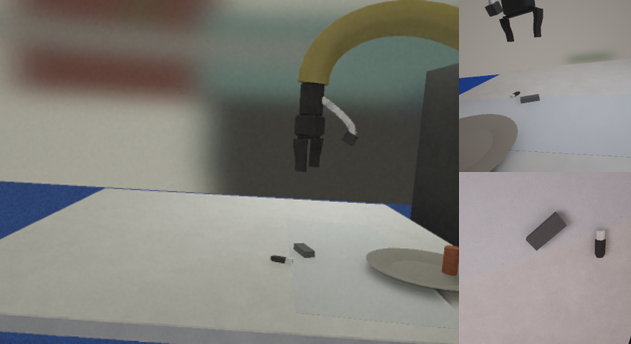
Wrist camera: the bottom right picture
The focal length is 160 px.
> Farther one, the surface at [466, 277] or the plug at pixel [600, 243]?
surface at [466, 277]
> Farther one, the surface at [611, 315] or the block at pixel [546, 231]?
surface at [611, 315]
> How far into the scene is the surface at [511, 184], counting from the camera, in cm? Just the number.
22.9
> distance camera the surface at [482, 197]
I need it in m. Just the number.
0.237
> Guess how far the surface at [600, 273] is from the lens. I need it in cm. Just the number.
29.5
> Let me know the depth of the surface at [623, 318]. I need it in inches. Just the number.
13.6
